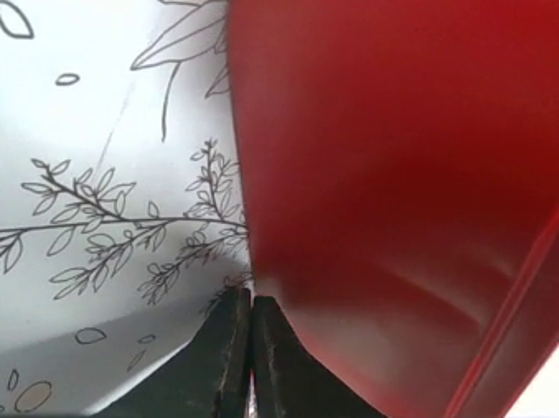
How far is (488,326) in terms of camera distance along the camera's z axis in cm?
8.2

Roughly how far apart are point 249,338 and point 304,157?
39mm

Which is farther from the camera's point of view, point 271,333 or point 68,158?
point 271,333

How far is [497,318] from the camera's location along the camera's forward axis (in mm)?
81

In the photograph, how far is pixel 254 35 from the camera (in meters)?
0.092

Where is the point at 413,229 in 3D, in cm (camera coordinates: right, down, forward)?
(1.7, 0.3, 8.6)

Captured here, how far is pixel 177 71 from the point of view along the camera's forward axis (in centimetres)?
9.3

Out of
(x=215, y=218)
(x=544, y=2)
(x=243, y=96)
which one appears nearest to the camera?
(x=544, y=2)

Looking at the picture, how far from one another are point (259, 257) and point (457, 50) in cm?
6.5

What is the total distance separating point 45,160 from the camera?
8.3 cm

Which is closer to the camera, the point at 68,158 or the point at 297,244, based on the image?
the point at 68,158

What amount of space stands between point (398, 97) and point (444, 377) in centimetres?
4.2

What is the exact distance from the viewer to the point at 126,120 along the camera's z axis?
0.297 feet

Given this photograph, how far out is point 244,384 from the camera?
0.090 m

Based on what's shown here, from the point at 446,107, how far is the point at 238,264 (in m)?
0.075

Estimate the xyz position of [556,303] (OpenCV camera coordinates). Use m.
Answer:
(0.031, 0.011, 0.073)

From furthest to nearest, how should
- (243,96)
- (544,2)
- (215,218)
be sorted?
1. (215,218)
2. (243,96)
3. (544,2)

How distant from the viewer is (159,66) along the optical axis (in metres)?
0.090

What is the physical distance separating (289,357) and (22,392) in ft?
0.151

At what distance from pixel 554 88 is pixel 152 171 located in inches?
2.33

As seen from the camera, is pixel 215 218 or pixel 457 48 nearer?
pixel 457 48

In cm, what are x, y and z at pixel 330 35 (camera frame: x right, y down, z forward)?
(0.7, -2.2, 8.5)

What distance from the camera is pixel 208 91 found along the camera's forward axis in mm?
101
